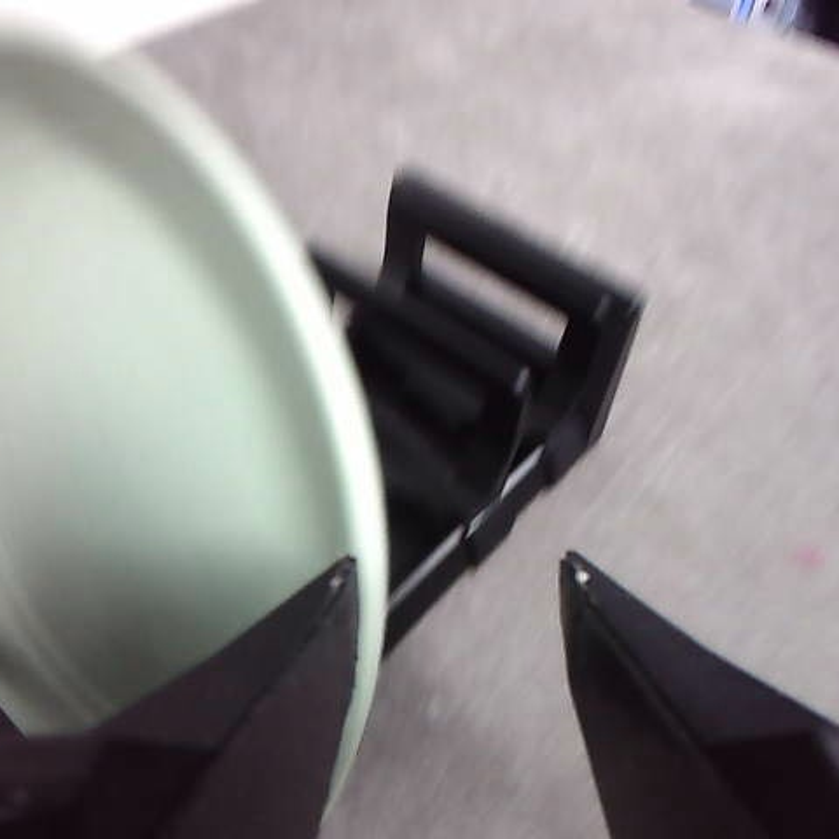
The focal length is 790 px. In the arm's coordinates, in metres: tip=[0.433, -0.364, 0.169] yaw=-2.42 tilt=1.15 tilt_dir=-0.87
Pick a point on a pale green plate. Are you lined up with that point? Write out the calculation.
Pale green plate: pixel (98, 401)
Where the gripper would land if lowered straight down: below the image
Offset right in the image: about -0.089 m
Offset up in the image: about 0.069 m
Image right, in the arm's axes = (cos(yaw), sin(yaw)) = (cos(-2.42), sin(-2.42)) = (-0.751, -0.661)
Image up, in the arm's axes = (-sin(yaw), cos(yaw)) = (0.661, -0.751)
Move = offset right * image right + offset up * image up = -0.089 * (-0.751, -0.661) + 0.069 * (0.661, -0.751) = (0.112, 0.007) m
Target = tip + move = (0.433, -0.364) + (0.112, 0.007) = (0.545, -0.357) m
Distance to move = sqrt(0.112^2 + 0.007^2) = 0.112 m
Lined up (within 0.02 m)? 0.112 >= 0.02, so no
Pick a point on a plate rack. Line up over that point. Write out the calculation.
Plate rack: pixel (500, 401)
Where the gripper would land if lowered straight down: below the image
Offset right in the image: about 0.018 m
Offset up in the image: about 0.122 m
Image right, in the arm's axes = (cos(yaw), sin(yaw)) = (cos(-2.42), sin(-2.42)) = (-0.751, -0.661)
Image up, in the arm's axes = (-sin(yaw), cos(yaw)) = (0.661, -0.751)
Move = offset right * image right + offset up * image up = 0.018 * (-0.751, -0.661) + 0.122 * (0.661, -0.751) = (0.067, -0.104) m
Target = tip + move = (0.433, -0.364) + (0.067, -0.104) = (0.500, -0.468) m
Distance to move = sqrt(0.067^2 + (-0.104)^2) = 0.124 m
Already lined up (within 0.02 m)? 0.124 >= 0.02, so no
